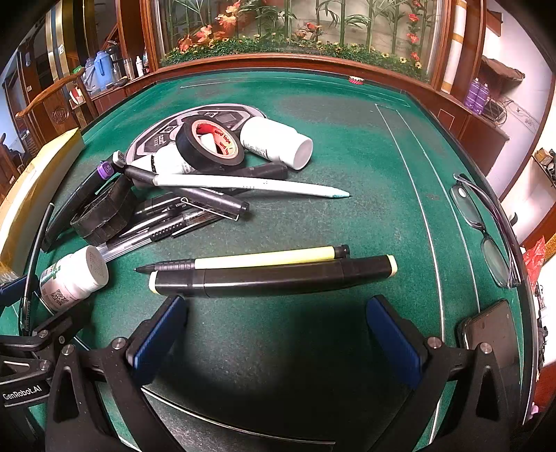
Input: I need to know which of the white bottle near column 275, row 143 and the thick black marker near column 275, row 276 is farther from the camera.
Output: white bottle
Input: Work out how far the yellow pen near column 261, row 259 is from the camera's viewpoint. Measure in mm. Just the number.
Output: 124
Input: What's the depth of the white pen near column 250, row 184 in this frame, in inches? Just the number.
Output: 5.6
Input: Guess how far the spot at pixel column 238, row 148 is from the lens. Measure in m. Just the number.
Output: 0.173
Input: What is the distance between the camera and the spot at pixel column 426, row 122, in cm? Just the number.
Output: 29.5
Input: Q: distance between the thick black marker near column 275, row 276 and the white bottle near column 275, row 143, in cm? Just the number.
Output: 12.5
